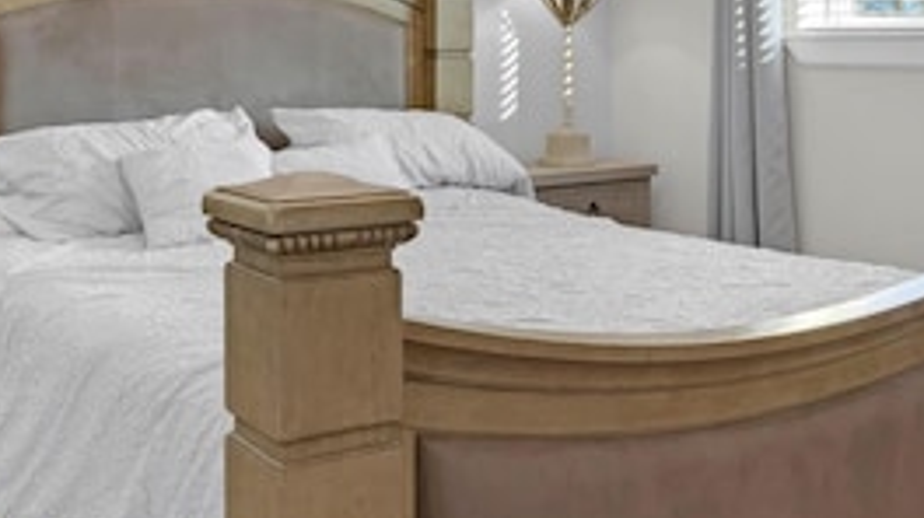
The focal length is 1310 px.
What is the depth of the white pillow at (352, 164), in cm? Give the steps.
Edges: (272, 164), (412, 182)
True size ~ 36.3 cm
Apparent size = sqrt((412 - 272)**2 + (182 - 164)**2) = 141 px
Distance = focal length * true size / apparent size = 1310 * 36.3 / 141 = 337.3 cm
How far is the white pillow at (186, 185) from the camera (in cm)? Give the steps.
Edges: (121, 172), (272, 172)
True size ~ 33.9 cm
Apparent size = 272 - 121 = 151 px
Distance = focal length * true size / apparent size = 1310 * 33.9 / 151 = 294.1 cm
